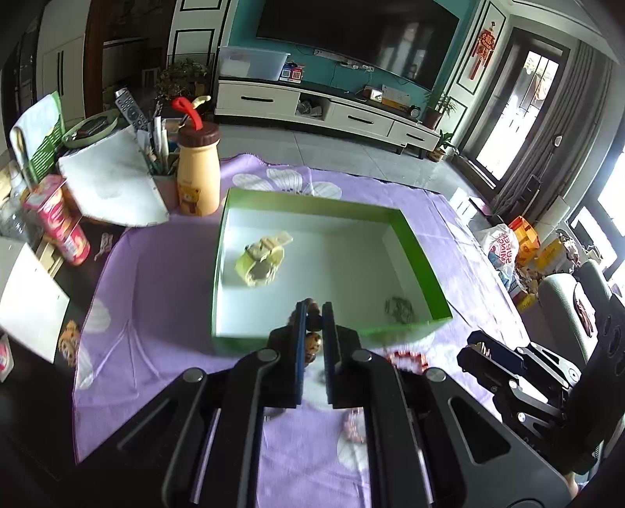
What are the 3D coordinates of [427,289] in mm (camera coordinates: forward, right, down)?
(310, 164, 59)

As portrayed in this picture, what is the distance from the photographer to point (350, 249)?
0.395 meters

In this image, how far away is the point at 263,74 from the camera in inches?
53.54

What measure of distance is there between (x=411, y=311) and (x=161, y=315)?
0.347m

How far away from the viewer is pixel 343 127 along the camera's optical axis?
70.39 inches

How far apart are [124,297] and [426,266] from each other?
0.413 meters

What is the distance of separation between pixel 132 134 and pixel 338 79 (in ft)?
6.500

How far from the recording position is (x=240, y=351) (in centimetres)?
21.8

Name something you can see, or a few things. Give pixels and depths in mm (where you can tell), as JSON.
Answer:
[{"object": "yellow bear bottle", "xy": [197, 172], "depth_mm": 303}, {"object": "pen cup", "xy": [160, 172], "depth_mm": 309}, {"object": "white box", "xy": [27, 297]}, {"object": "white paper", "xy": [109, 184], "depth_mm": 254}, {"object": "cream watch", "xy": [262, 260]}, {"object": "red bead bracelet", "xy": [413, 356]}]

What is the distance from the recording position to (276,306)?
0.293 metres

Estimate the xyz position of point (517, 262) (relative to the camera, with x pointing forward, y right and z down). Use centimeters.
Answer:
(113.0, 133.0, 9.6)

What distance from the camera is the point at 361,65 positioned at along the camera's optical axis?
1601mm

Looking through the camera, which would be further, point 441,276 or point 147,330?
point 441,276

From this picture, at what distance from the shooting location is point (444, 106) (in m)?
1.918

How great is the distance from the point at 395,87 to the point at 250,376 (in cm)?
245.3

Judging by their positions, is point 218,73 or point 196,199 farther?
point 218,73

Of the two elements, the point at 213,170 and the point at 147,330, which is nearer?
the point at 147,330

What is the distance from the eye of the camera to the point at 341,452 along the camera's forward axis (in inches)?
7.45
